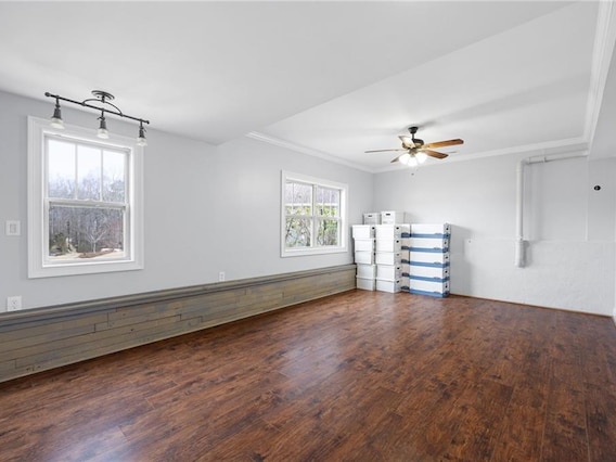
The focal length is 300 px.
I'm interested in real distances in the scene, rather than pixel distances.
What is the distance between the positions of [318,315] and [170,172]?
2758mm

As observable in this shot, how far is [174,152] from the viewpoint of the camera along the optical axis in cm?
367

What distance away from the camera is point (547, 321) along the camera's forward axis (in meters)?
4.02

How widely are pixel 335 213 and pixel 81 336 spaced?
4.44 meters

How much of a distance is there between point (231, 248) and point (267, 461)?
9.61 ft

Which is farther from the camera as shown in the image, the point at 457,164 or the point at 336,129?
the point at 457,164

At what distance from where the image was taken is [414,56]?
6.57ft

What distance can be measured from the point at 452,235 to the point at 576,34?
13.5ft

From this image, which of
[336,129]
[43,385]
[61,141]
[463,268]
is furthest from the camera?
[463,268]

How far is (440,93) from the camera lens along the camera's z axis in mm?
3032

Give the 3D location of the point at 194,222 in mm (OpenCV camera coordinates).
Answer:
(-1428, -104, 3864)

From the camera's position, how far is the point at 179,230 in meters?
3.73

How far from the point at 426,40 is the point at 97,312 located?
3679mm

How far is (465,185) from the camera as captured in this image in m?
5.59

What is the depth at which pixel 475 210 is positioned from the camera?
5479 millimetres

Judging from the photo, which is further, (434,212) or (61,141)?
(434,212)

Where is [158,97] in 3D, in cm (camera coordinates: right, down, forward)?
(-131, -118, 270)

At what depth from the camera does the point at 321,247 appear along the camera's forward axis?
568 centimetres

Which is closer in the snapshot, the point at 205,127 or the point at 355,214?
the point at 205,127

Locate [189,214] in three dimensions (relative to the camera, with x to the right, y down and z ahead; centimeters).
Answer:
(-147, -21, 381)

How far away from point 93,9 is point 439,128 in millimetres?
3837

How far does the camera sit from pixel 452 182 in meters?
5.77

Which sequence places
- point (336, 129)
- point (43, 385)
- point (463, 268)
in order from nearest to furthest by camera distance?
1. point (43, 385)
2. point (336, 129)
3. point (463, 268)
